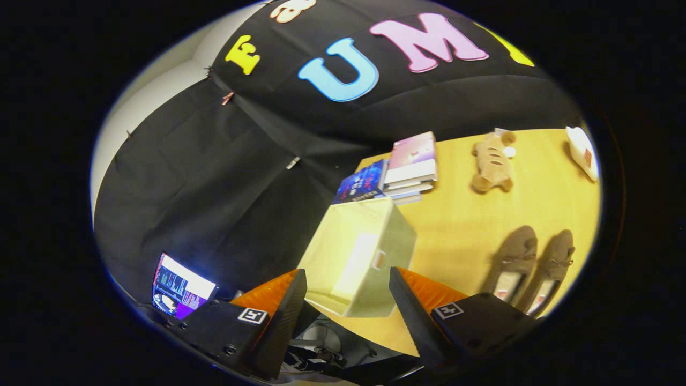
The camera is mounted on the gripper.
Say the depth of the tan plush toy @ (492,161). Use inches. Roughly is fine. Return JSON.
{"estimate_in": 13}
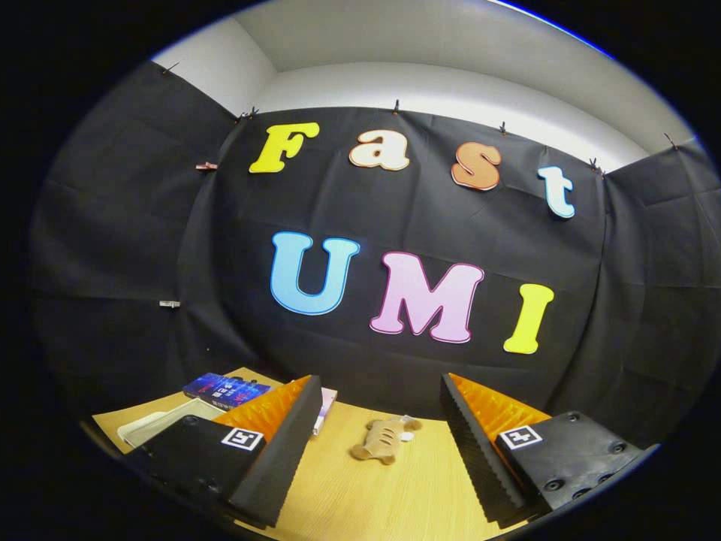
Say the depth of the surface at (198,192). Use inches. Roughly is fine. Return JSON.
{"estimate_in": 42}
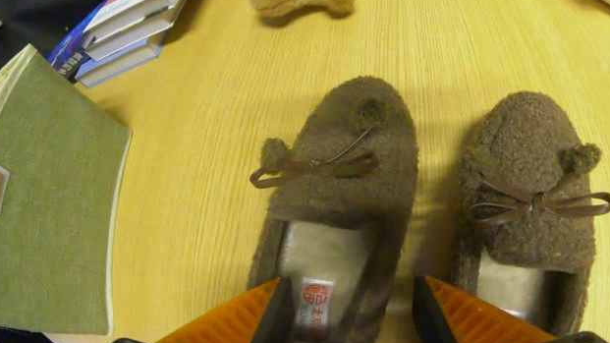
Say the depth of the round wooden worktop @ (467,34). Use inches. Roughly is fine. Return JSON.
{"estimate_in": 10}
